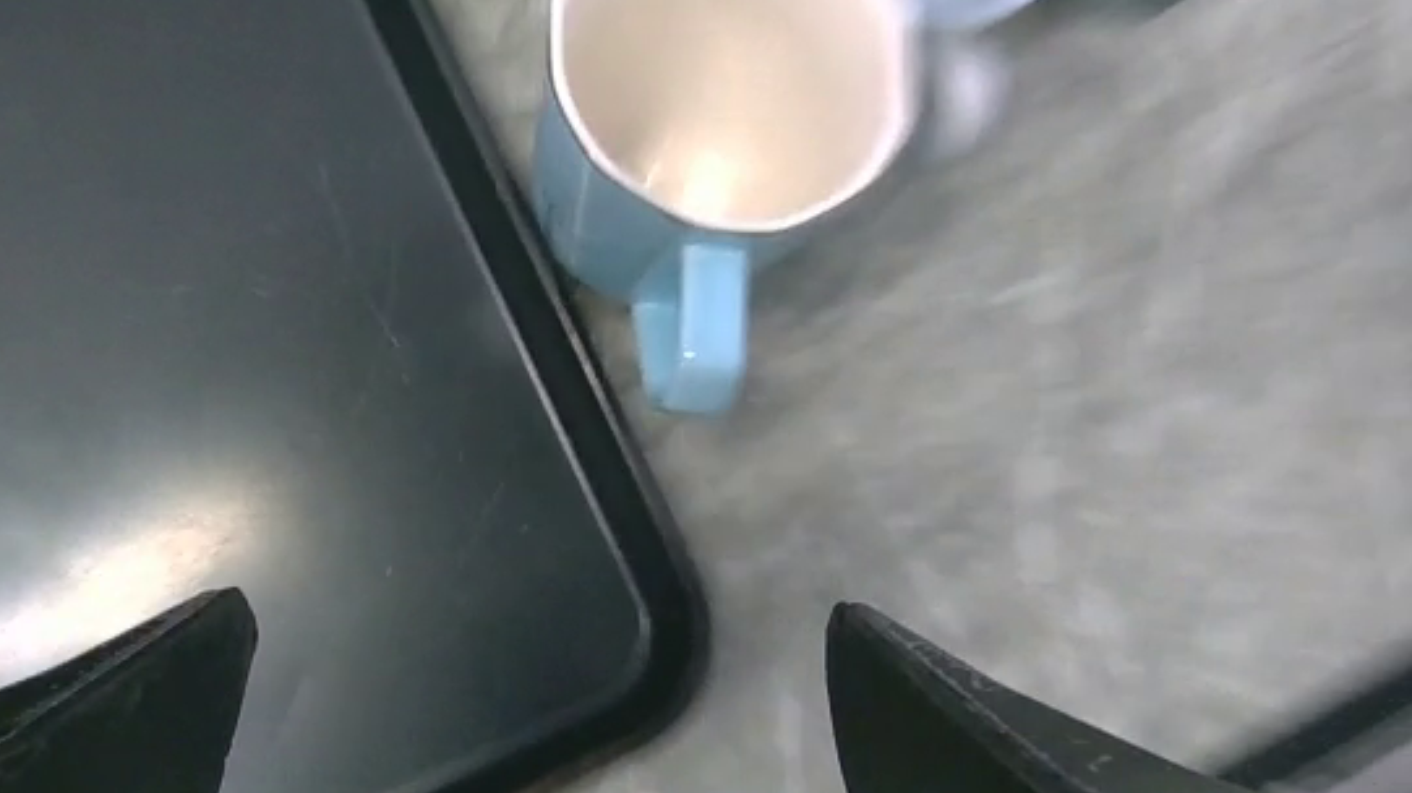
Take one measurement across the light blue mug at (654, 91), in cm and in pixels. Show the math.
True size ≈ 7.5 cm
Edge pixels: (552, 22), (837, 215)
Size in pixels = √((837 - 552)² + (215 - 22)²) = 344 px
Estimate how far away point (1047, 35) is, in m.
0.355
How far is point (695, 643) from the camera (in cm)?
30.5
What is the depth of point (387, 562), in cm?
31.5
